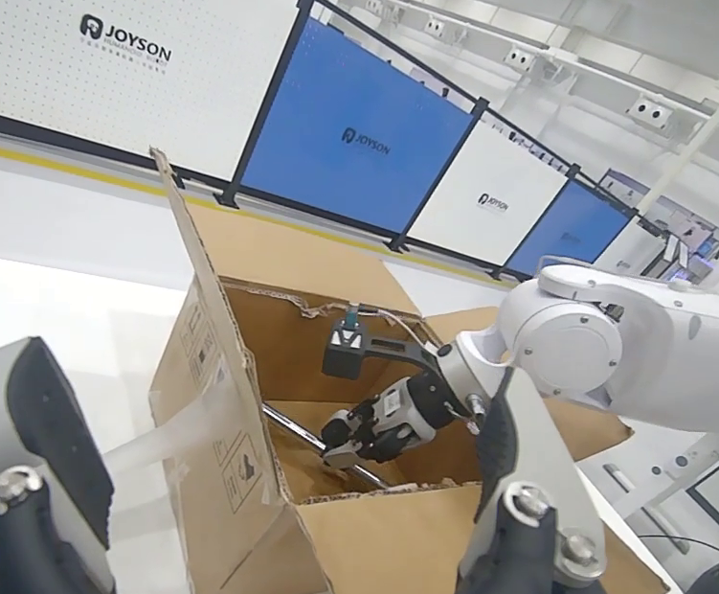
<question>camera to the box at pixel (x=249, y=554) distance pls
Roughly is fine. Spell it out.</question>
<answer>Twenty-six centimetres</answer>
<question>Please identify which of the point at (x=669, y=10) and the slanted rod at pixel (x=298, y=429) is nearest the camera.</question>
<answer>The slanted rod at pixel (x=298, y=429)</answer>
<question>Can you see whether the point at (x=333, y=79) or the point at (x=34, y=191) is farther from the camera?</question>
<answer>The point at (x=333, y=79)</answer>
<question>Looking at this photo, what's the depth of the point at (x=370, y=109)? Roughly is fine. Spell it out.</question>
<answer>Two hundred eighty-three centimetres</answer>
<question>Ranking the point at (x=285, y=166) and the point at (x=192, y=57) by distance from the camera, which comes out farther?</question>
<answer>The point at (x=285, y=166)</answer>
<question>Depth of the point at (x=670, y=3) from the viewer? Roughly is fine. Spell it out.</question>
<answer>Five hundred seventy-eight centimetres</answer>
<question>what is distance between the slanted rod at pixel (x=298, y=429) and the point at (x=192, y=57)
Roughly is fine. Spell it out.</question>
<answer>Two hundred twenty-one centimetres</answer>
